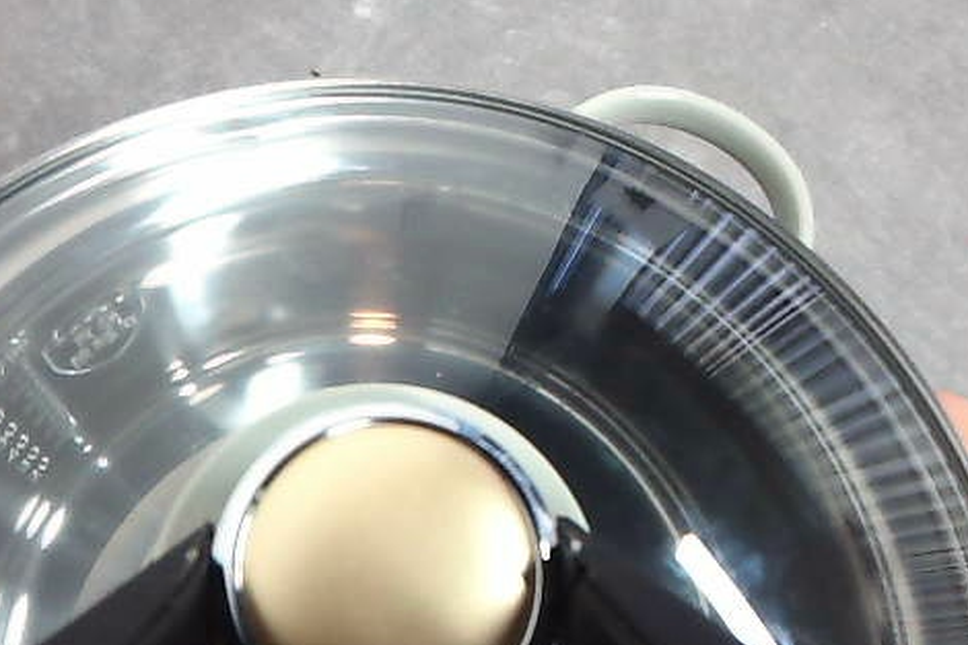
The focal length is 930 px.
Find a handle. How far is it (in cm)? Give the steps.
Position in the image: (684, 110)
Edge pixels: (619, 89), (809, 199)
Span in the image = sqrt((809 - 619)^2 + (199 - 89)^2) = 220 px
Physical span: about 5.4 cm
Depth = focal length * physical span / span in the image = 930 * 5.4 / 220 = 22.8 cm
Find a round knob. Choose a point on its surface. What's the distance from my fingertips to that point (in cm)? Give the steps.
Where the fingertips would meet: pixel (385, 552), depth: about 13.3 cm
Round knob: pixel (392, 553), depth: about 12.2 cm
Ahead = object depth - fingertip depth = 12.2 - 13.3 = -1.1 cm
Right of the fingertips: about 0.1 cm
Down from the fingertips: about -0.2 cm
Total distance = sqrt(ahead^2 + right^2 + down^2) = sqrt((-1.1)^2 + 0.1^2 + (-0.2)^2) = 1.1 cm
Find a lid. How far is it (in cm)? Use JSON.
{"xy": [565, 332], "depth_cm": 23.4}
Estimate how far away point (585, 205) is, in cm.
21.9
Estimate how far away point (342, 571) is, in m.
0.121
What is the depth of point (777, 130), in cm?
38.7
